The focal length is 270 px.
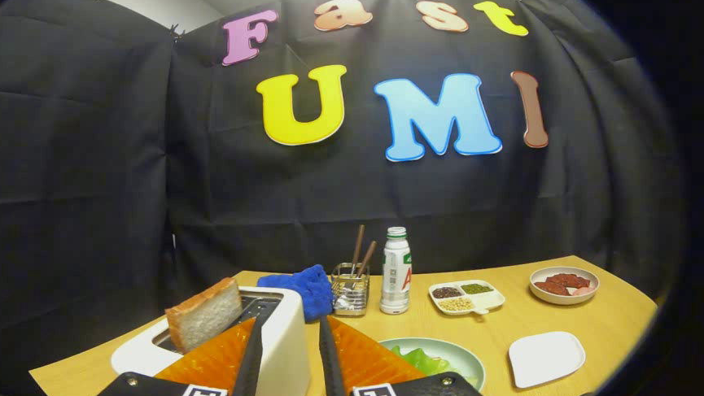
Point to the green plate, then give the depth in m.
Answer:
(474, 372), 0.256 m

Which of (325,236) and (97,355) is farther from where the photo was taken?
(325,236)

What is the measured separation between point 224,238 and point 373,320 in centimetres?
63.3

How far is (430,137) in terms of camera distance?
2.459ft

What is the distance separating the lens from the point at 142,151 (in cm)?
77.4

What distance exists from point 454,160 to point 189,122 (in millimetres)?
962

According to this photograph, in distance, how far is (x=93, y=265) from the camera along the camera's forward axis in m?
0.533

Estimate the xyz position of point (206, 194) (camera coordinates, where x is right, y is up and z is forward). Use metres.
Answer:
(-0.521, 0.020, 0.861)

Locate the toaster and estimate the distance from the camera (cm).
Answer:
[288,367], 19.7 cm

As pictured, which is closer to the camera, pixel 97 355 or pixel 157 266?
pixel 97 355

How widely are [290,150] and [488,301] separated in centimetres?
73.5

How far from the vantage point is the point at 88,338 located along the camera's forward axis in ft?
1.376

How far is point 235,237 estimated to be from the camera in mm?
847

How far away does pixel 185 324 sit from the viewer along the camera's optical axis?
15.4 centimetres

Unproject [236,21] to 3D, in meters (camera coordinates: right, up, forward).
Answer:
(-0.440, 0.916, 0.844)

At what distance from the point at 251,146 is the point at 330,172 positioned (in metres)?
0.294

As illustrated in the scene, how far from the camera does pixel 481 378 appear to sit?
0.756 ft

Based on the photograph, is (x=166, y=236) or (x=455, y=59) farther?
(x=166, y=236)

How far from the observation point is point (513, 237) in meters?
0.735
